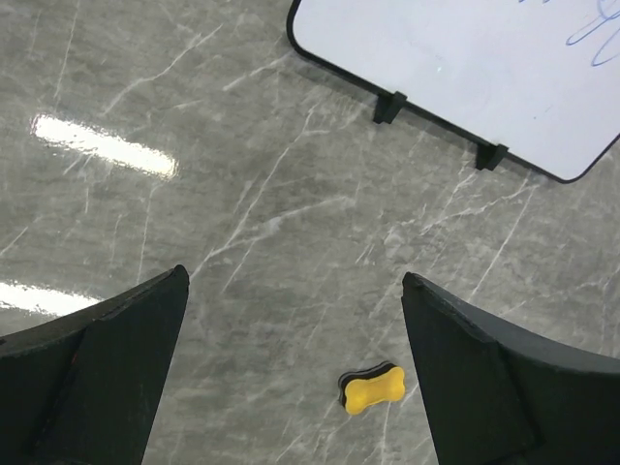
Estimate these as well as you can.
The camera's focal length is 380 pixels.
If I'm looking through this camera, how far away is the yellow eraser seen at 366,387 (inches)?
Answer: Looks like 15.6 inches.
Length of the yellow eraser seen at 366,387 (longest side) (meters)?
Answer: Maybe 0.073 meters.
